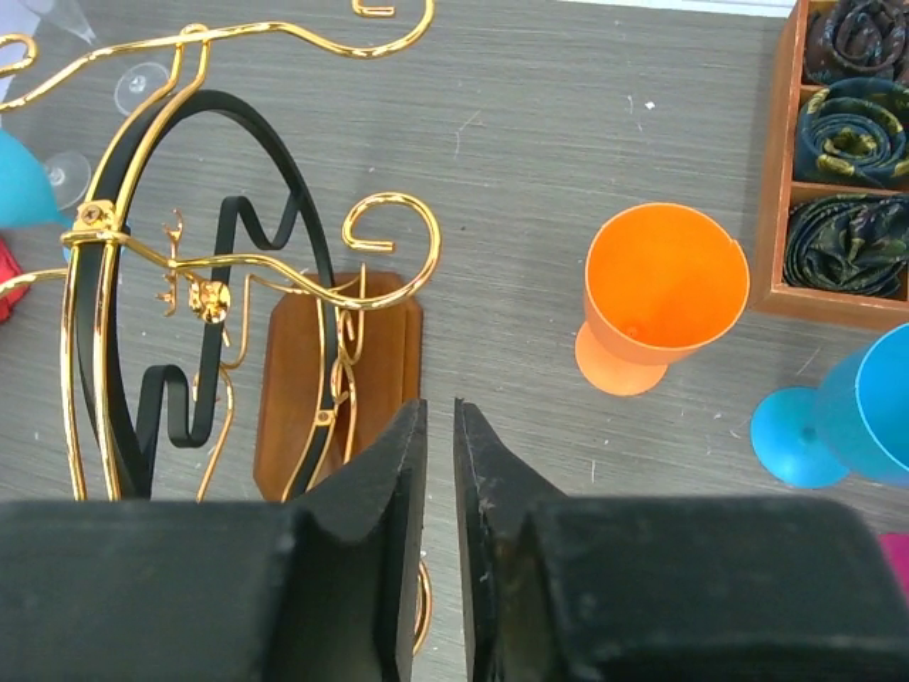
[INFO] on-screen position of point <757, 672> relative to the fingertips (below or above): below
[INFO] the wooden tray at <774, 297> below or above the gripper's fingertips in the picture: above
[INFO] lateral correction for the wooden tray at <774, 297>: right
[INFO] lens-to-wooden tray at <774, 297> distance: 40.6 cm
